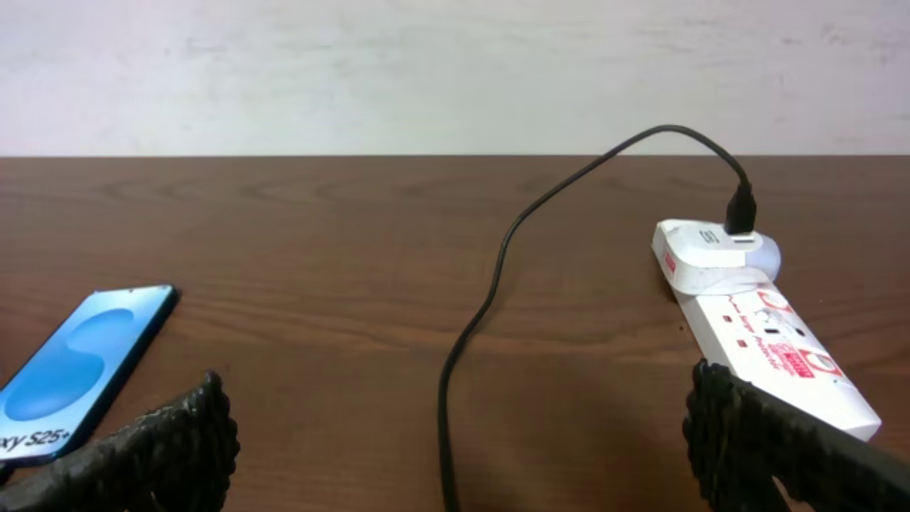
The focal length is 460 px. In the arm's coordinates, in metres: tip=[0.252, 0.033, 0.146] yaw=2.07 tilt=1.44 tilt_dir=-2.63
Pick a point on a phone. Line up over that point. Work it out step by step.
Phone: at (59, 396)
Where the gripper would land: below the image
Offset right in the image ≈ -0.261 m
Offset up in the image ≈ 0.136 m
Image right, in the arm's axes = (cos(yaw), sin(yaw)) = (cos(2.07), sin(2.07)) = (-0.479, 0.878)
Image up, in the arm's axes = (-sin(yaw), cos(yaw)) = (-0.878, -0.479)
Move = offset right · image right + offset up · image up = -0.261 · (-0.479, 0.878) + 0.136 · (-0.878, -0.479) = (0.006, -0.294) m
Goal = tip + move = (0.252, 0.033) + (0.006, -0.294) = (0.258, -0.261) m
Distance to move = √(0.006² + (-0.294)²) = 0.294 m
Lined up already (within 0.02 m)? 0.294 ≥ 0.02, so no
